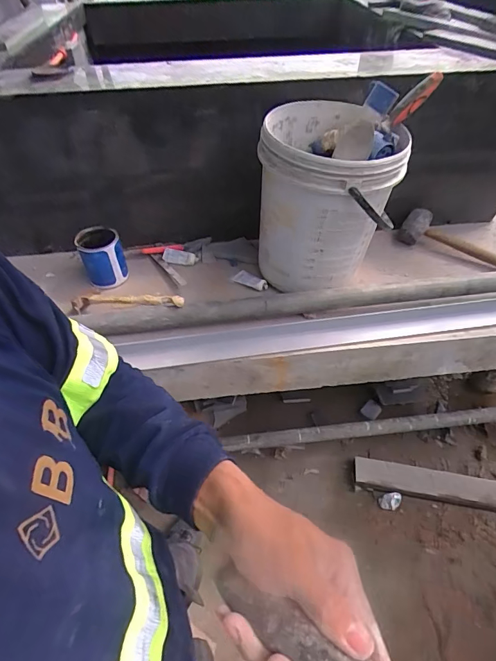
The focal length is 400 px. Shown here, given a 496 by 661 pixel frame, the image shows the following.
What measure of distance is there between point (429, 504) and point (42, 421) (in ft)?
4.815

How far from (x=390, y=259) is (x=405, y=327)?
30.6 cm

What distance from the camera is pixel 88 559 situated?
0.821 ft

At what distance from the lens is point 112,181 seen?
1130mm

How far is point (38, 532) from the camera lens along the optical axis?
0.218 meters

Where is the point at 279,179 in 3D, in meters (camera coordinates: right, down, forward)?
(0.064, -0.304, 0.806)

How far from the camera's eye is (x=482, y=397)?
1775 millimetres

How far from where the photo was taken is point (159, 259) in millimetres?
1111

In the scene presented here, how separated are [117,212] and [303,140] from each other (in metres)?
0.570

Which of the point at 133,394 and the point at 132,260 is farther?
the point at 132,260

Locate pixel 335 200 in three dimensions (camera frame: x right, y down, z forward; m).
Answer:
(0.166, -0.248, 0.763)

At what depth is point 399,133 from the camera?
79.0 centimetres

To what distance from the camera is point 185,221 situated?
3.846 feet

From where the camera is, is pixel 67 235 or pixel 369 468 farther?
pixel 369 468

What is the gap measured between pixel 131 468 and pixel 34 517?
5.00 inches

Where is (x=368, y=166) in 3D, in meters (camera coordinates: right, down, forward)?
(0.214, -0.292, 0.712)

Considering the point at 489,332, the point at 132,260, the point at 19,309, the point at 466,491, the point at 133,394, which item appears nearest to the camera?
the point at 19,309

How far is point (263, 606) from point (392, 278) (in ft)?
2.866

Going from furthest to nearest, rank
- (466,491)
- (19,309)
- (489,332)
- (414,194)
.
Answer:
(466,491), (414,194), (489,332), (19,309)

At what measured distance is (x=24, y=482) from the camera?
0.720 ft

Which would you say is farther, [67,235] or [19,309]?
[67,235]

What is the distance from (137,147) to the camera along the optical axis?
1035mm

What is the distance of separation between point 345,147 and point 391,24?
2.543 ft
